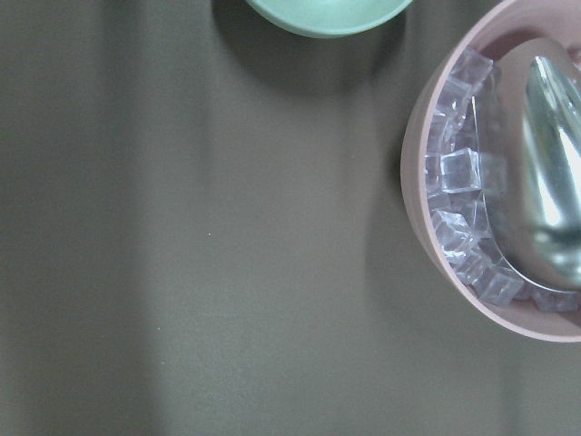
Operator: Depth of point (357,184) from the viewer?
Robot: 30.6 centimetres
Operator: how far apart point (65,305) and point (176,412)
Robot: 10.8 centimetres
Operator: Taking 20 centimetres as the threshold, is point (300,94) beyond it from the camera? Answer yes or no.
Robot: Yes
